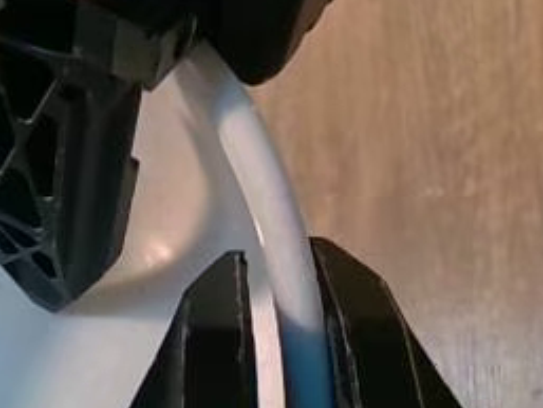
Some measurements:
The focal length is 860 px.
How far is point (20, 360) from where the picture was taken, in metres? Roughly 0.155 m from the viewpoint.
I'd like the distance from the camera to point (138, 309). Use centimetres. I'd say 14.4 cm.
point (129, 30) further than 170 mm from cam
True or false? false
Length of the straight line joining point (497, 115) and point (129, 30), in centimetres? roughly 22.3 cm
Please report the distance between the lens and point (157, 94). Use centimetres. Depth: 13.0 cm.
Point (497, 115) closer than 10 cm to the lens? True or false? false
